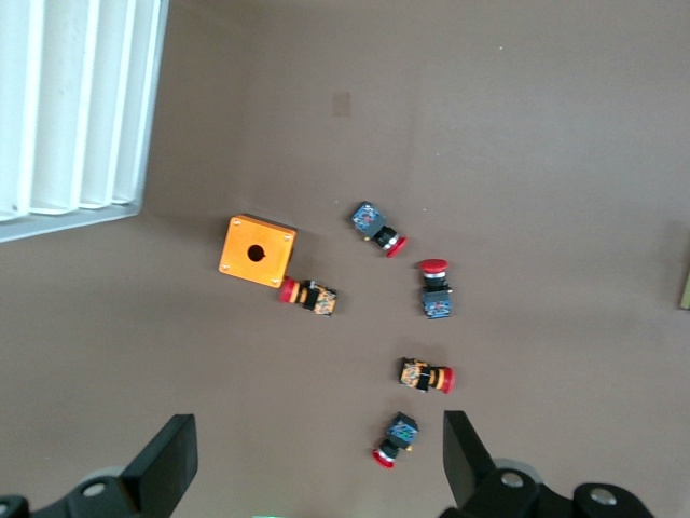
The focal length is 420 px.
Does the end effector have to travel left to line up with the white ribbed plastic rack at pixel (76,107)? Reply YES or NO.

YES

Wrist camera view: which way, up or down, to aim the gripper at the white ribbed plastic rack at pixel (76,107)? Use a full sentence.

To face the white ribbed plastic rack at pixel (76,107) head-on, the arm should shift in its camera frame up.

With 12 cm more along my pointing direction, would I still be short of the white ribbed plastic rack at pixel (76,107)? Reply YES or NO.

YES

